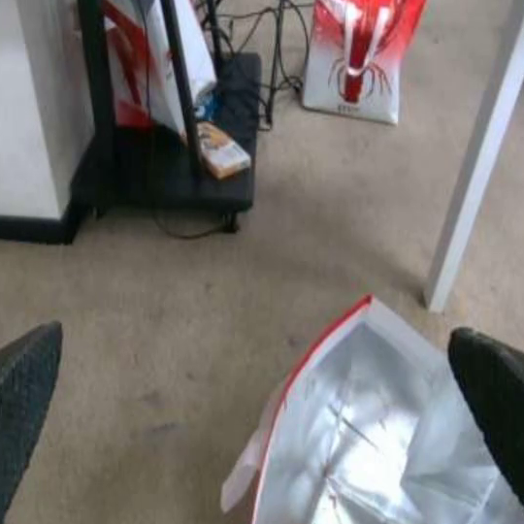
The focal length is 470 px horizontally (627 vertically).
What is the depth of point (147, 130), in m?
1.21
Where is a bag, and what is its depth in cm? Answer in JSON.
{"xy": [368, 6], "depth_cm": 127.5}
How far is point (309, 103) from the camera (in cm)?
146.5
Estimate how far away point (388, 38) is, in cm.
128.6
